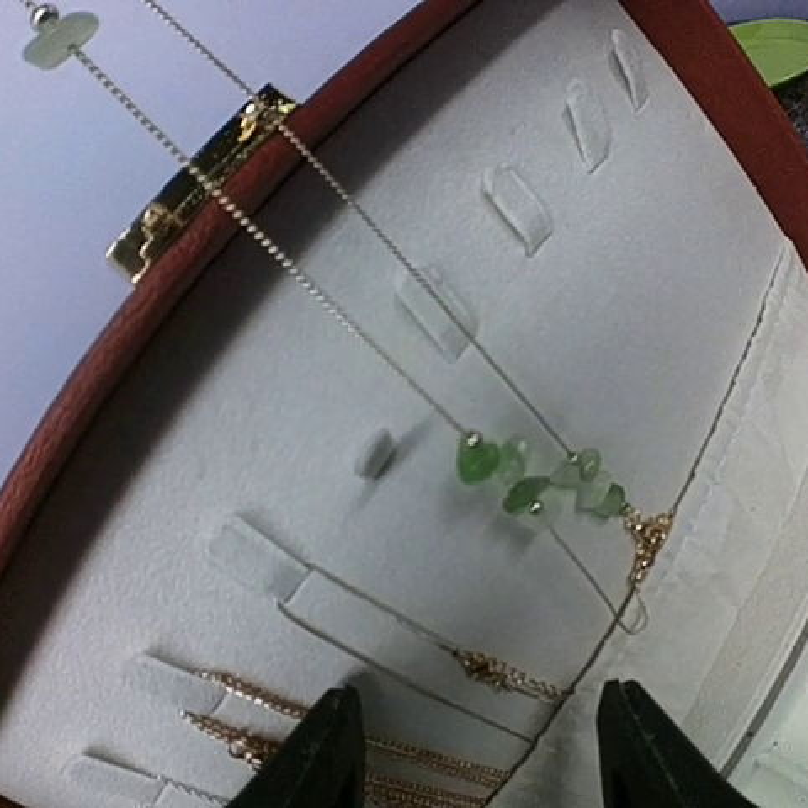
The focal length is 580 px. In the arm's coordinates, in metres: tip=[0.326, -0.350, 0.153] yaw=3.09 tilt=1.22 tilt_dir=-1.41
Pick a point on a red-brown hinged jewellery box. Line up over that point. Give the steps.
Red-brown hinged jewellery box: pixel (719, 118)
Going straight down, the gripper lands at: (569, 738)
Offset right in the image ≈ 0.087 m
Offset up in the image ≈ 0.124 m
Image right, in the arm's axes = (cos(yaw), sin(yaw)) = (cos(3.09), sin(3.09)) = (-0.999, 0.052)
Image up, in the arm's axes = (-sin(yaw), cos(yaw)) = (-0.052, -0.999)
Move = offset right × image right + offset up × image up = 0.087 × (-0.999, 0.052) + 0.124 × (-0.052, -0.999) = (-0.093, -0.119) m
New position = tip + move = (0.326, -0.350) + (-0.093, -0.119) = (0.233, -0.469) m
Distance to move = √((-0.093)² + (-0.119)²) = 0.151 m
Lined up to begin with (within 0.02 m)? 0.151 ≥ 0.02, so no
